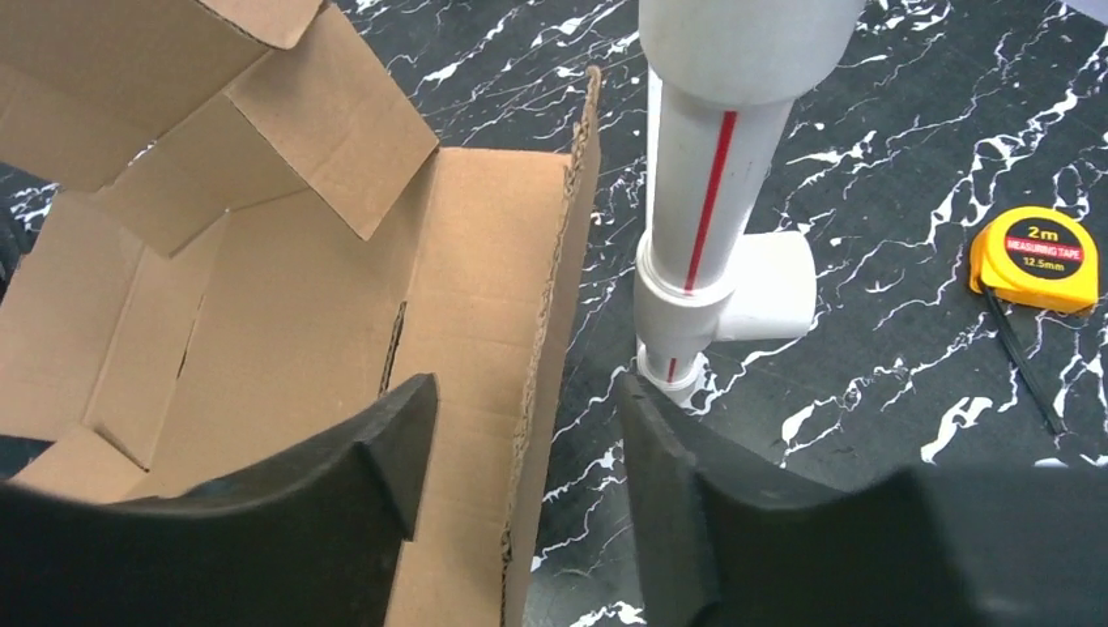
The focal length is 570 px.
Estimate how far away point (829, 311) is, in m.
0.344
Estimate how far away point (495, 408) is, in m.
0.180
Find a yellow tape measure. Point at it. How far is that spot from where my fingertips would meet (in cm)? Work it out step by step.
Where the fingertips would meet: at (525, 386), depth: about 14.9 cm
Yellow tape measure: at (1032, 257), depth: about 31.8 cm
Forward = object depth - fingertip depth = 31.8 - 14.9 = 16.9 cm
Right of the fingertips: about 27.9 cm
Down from the fingertips: about -5.2 cm
Distance = sqrt(forward^2 + right^2 + down^2) = sqrt(16.9^2 + 27.9^2 + (-5.2)^2) = 33.0 cm
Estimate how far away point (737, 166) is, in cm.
11.2
